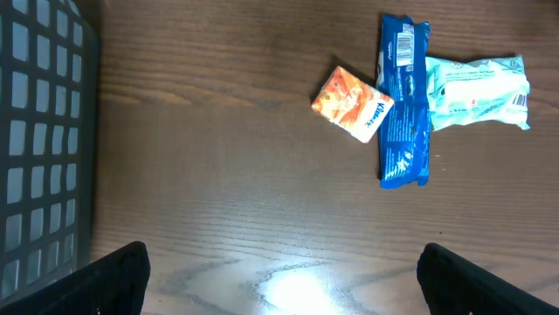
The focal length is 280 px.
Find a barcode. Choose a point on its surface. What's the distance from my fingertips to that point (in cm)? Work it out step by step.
Where the fingertips would meet: pixel (279, 259), depth ≈ 9.5 cm
Barcode: pixel (404, 39), depth ≈ 29.6 cm
Forward = object depth - fingertip depth = 29.6 - 9.5 = 20.1 cm
Right of the fingertips ≈ 13.0 cm
Down from the fingertips ≈ -15.8 cm
Straight-line distance = √(forward² + right² + down²) = √(20.1² + 13.0² + (-15.8)²) = 28.7 cm
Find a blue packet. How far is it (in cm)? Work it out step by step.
Position in the image: (404, 130)
Edge pixels: (403, 18), (403, 184)
Size in the image = 184 - 18 = 166 px
True size ≈ 18.0 cm
Depth = focal length · true size / size in the image = 280 · 18.0 / 166 = 30.4 cm
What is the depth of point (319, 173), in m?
0.33
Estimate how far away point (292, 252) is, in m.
0.33
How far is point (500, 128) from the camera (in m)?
0.33
